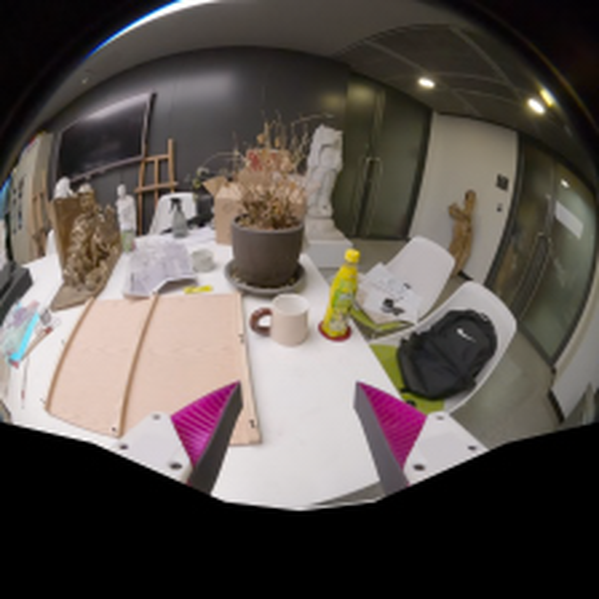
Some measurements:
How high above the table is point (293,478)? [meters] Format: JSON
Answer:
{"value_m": 0.000}
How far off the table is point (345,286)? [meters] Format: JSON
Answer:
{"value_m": 0.154}
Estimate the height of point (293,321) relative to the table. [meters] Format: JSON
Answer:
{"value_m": 0.074}
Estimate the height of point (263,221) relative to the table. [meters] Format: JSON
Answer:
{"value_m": 0.209}
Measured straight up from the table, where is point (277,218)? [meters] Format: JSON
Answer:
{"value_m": 0.222}
